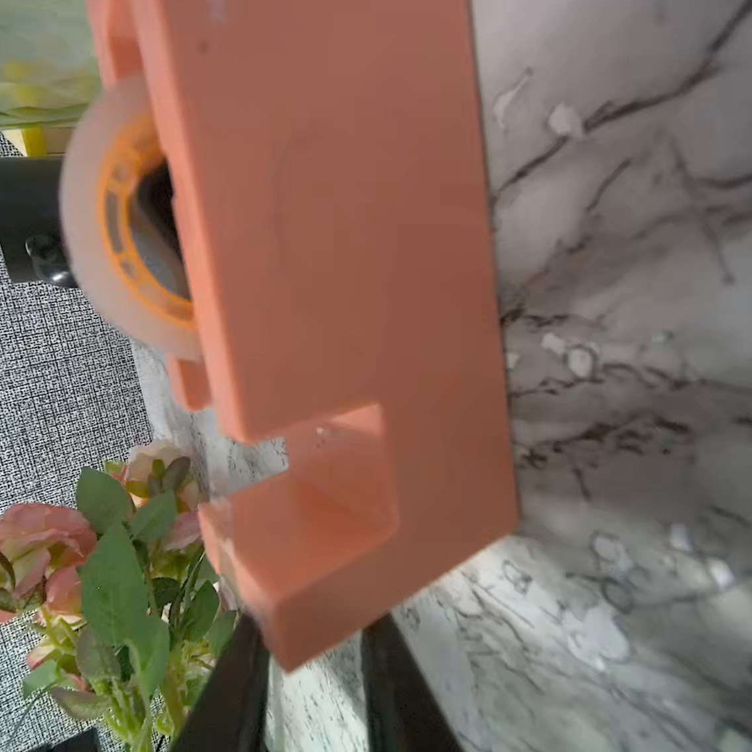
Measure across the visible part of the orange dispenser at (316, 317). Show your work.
Physical size ≈ 6.6 cm
Opposite edges: (134, 335), (495, 301)
Size in pixels = √((495 − 134)² + (335 − 301)²) = 363 px
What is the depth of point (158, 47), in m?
0.056
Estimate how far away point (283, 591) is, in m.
0.069
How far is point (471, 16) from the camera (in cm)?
8.0
